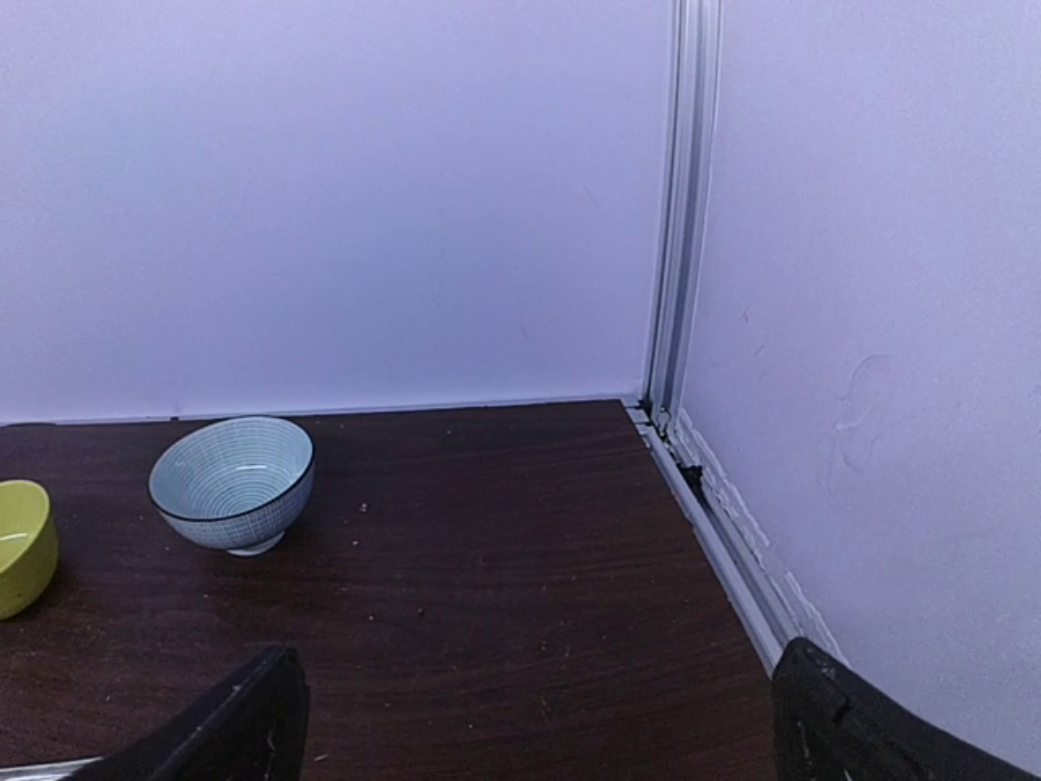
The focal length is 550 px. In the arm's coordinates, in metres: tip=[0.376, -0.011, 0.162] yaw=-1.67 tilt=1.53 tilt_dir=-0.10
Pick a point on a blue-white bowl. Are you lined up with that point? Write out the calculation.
Blue-white bowl: pixel (230, 487)
Where the gripper would land if lowered vertically: below the image
Gap right in the image ≈ -0.206 m
Gap up in the image ≈ 0.212 m
Image right, in the arm's axes = (cos(yaw), sin(yaw)) = (cos(-1.67), sin(-1.67)) = (-0.099, -0.995)
Image up, in the arm's axes = (-sin(yaw), cos(yaw)) = (0.995, -0.099)
Move = gap right · image right + gap up · image up = -0.206 · (-0.099, -0.995) + 0.212 · (0.995, -0.099) = (0.231, 0.184) m
Target = tip + move = (0.376, -0.011) + (0.231, 0.184) = (0.607, 0.173) m
Length of the move = √(0.231² + 0.184²) = 0.295 m
Lined up (within 0.02 m)? 0.295 ≥ 0.02, so no
